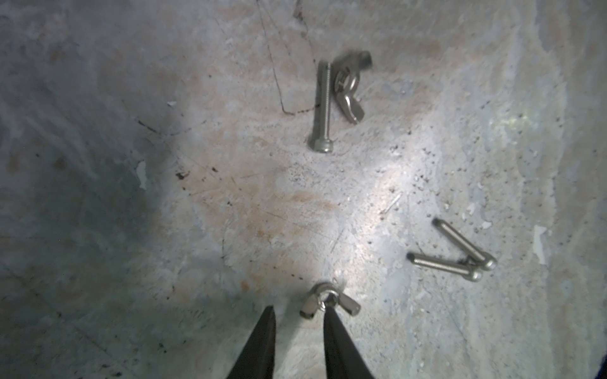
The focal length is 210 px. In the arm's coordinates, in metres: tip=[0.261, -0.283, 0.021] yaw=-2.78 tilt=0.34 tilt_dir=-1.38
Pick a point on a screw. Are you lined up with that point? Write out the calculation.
Screw: pixel (322, 107)
Spot straight below the gripper: (299, 288)
Gap right in the picture ≈ 0.010 m
Gap up in the picture ≈ 0.085 m
Picture right, in the arm's axes = (cos(yaw), sin(yaw)) = (cos(-2.78), sin(-2.78)) = (-0.935, -0.354)
Picture up, in the arm's axes = (-sin(yaw), cos(yaw)) = (0.354, -0.935)
Move = gap right × picture right + gap up × picture up = 0.010 × (-0.935, -0.354) + 0.085 × (0.354, -0.935) = (0.021, -0.083) m
Goal = tip + move = (0.261, -0.283) + (0.021, -0.083) = (0.282, -0.366) m
Distance to move = √(0.021² + (-0.083)²) = 0.086 m
Lined up (within 0.02 m)? 0.086 ≥ 0.02, so no
